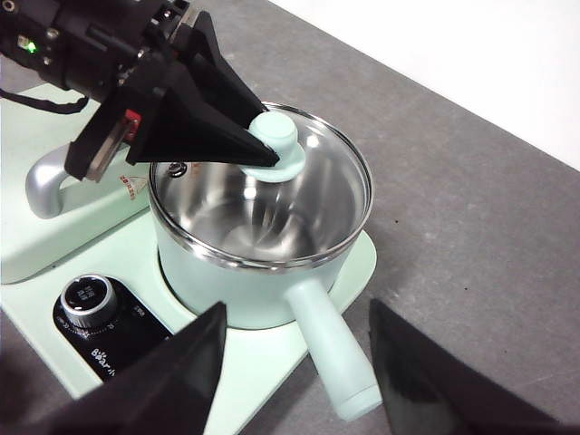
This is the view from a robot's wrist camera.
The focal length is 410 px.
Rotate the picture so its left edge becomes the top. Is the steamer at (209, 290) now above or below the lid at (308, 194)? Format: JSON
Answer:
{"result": "above"}
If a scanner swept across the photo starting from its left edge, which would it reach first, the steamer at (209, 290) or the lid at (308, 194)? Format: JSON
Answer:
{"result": "the steamer"}
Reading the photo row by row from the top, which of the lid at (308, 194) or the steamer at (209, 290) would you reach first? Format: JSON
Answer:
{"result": "the lid"}
